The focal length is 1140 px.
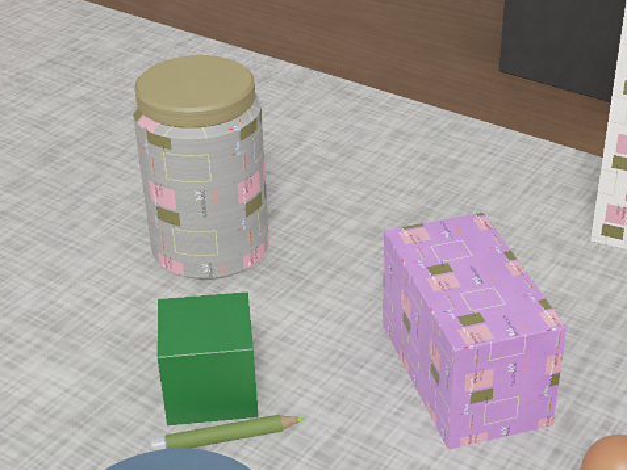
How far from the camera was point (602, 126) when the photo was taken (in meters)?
2.25

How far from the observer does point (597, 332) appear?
75.5 centimetres

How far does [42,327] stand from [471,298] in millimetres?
298

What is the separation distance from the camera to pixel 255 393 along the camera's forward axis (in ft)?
2.25

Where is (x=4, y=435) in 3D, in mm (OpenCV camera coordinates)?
(-186, 121, 692)

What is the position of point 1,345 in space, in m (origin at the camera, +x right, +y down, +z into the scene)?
(-0.206, 0.074, 0.760)

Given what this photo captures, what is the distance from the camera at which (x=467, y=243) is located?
2.321 feet

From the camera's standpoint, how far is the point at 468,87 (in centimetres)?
239.6

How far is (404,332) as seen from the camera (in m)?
0.72

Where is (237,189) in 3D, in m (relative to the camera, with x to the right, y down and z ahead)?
(-0.051, -0.030, 0.774)

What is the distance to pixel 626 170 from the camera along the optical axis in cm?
79.7

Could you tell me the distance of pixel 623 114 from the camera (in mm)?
776

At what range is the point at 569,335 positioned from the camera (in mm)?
754
